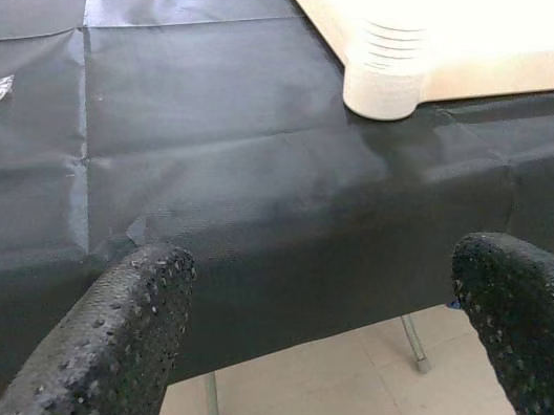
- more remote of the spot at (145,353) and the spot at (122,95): spot at (122,95)
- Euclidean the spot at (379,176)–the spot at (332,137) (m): 0.046
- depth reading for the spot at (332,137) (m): 0.285
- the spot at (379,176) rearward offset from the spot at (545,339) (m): 0.192
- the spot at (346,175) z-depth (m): 0.258
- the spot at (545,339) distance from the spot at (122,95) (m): 0.306
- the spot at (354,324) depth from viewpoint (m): 0.283
